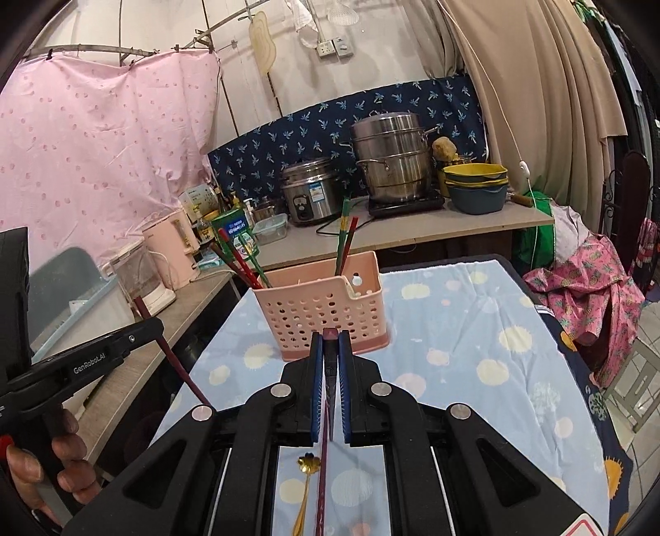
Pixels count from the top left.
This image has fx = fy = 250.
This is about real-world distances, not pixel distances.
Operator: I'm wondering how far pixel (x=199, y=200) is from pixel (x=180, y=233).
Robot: roughly 51.7 cm
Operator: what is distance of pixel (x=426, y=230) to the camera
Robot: roughly 71.4 cm
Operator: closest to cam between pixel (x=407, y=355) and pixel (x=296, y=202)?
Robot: pixel (x=407, y=355)
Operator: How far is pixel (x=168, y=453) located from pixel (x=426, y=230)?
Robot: roughly 76.6 cm
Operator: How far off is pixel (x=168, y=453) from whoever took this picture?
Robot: roughly 4.5 cm
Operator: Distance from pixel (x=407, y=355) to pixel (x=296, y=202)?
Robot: roughly 80.1 cm
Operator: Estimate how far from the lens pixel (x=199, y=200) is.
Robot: roughly 117.2 cm
